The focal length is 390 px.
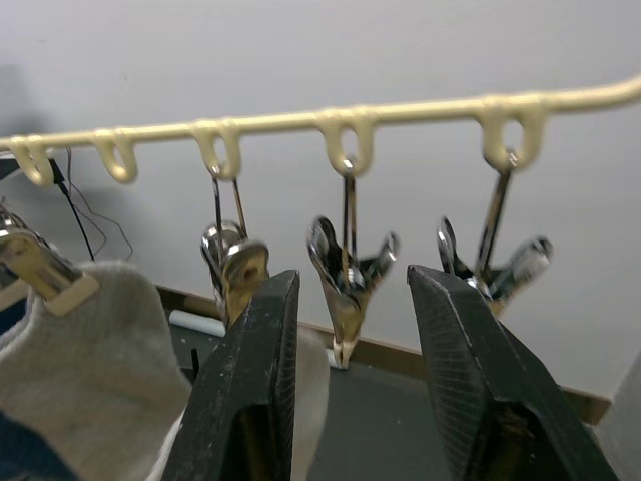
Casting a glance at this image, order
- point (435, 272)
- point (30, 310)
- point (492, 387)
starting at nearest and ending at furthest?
point (492, 387)
point (435, 272)
point (30, 310)

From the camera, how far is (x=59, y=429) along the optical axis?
0.175 m

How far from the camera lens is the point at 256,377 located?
0.211 feet

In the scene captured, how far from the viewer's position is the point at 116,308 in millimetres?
180

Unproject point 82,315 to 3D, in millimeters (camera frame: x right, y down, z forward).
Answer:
(-104, 33, 169)

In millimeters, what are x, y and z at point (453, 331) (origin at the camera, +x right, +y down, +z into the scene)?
(25, 18, 75)

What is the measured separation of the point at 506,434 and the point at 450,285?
0.101 feet

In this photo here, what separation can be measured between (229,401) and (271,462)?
0.015 meters

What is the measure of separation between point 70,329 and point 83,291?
0.017 m

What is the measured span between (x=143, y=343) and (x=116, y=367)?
15 millimetres

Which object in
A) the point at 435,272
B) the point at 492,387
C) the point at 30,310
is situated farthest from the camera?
the point at 30,310

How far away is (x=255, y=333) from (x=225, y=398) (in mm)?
14

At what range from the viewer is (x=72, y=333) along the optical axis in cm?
16.8

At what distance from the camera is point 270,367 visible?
0.066 meters

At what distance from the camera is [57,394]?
171mm

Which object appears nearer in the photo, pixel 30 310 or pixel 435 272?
pixel 435 272

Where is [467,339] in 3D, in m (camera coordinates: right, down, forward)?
(0.026, 0.018, 0.070)

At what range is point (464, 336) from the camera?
7.0 centimetres

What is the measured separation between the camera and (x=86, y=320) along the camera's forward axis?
0.171 metres

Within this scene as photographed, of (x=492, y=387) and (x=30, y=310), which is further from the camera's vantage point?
(x=30, y=310)

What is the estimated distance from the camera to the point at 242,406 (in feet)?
0.198

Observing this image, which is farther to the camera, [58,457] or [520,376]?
[58,457]
